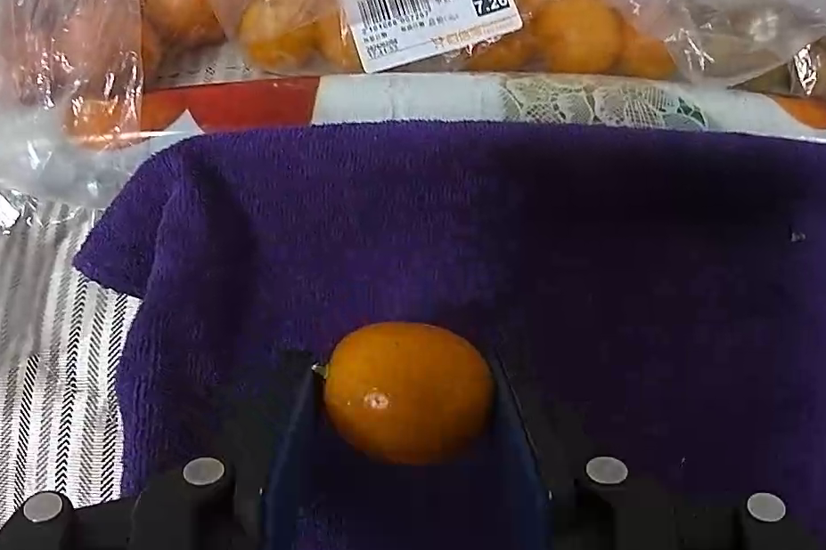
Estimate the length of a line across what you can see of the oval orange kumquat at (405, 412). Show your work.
Real size ≈ 3.0 cm
Edge pixels: (405, 322), (405, 465)
Size in pixels = 465 - 322 = 143 px
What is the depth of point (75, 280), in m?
0.154
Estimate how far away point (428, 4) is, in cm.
17.8
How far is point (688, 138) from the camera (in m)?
0.143
